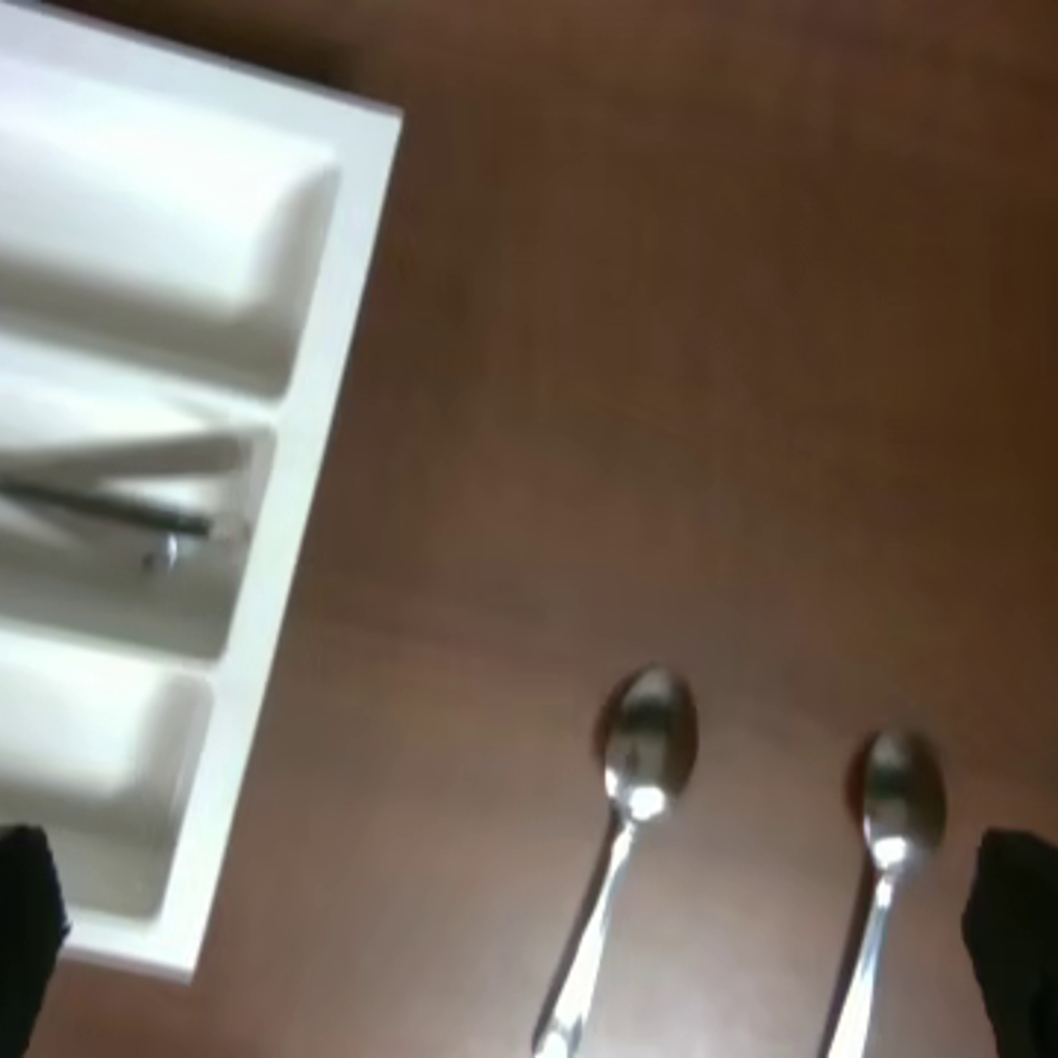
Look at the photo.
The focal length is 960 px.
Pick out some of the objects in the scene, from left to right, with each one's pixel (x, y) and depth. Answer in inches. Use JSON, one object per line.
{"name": "silver metal spoon", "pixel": [648, 730], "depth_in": 16.7}
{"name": "silver metal spoon", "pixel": [903, 809], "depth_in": 17.3}

